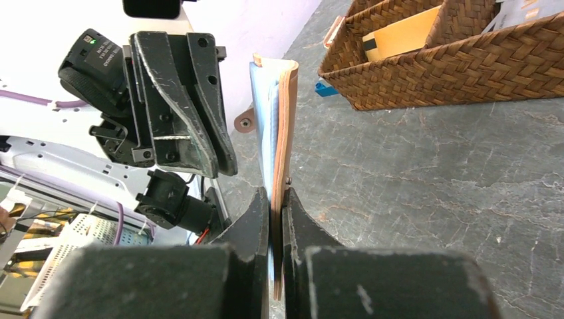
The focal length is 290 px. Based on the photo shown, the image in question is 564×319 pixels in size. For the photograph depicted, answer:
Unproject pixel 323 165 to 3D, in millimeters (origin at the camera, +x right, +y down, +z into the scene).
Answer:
(59, 7, 395)

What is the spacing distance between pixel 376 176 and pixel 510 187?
122mm

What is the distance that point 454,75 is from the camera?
0.796 ft

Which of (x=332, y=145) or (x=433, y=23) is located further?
(x=332, y=145)

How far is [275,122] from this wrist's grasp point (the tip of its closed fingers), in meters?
0.06

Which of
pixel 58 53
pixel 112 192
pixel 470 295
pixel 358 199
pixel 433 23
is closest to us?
pixel 470 295

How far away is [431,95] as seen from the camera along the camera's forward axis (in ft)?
0.94

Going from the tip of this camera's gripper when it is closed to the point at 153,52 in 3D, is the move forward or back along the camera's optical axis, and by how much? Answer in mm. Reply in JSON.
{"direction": "forward", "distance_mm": 51}

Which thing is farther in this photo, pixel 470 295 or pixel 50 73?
pixel 50 73

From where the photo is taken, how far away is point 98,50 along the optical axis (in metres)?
0.26

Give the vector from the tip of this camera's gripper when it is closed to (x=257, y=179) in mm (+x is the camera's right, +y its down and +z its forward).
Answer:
(-40, 18, 374)

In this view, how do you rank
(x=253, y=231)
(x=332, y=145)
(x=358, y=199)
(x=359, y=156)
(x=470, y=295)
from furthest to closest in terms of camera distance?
(x=332, y=145) > (x=359, y=156) > (x=358, y=199) > (x=253, y=231) > (x=470, y=295)

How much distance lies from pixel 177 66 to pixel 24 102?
0.26 meters

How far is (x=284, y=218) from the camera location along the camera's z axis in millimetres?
101

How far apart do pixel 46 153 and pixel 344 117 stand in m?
0.44

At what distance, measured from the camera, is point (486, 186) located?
0.739 feet

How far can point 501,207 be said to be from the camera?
211mm

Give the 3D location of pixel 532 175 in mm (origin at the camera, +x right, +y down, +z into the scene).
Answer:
(182, 11, 206)

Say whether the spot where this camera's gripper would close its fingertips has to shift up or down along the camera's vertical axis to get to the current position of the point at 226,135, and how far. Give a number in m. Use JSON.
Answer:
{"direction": "up", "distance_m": 0.032}

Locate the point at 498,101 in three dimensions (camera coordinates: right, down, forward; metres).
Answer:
(0.191, -0.052, 0.250)

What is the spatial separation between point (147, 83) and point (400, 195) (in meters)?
0.24

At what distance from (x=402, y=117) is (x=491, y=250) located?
169 mm

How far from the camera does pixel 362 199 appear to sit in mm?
315

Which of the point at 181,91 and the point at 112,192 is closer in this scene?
the point at 181,91

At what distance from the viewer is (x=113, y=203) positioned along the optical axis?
811 mm

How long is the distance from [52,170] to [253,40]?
1.794 feet

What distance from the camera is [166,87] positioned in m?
0.19
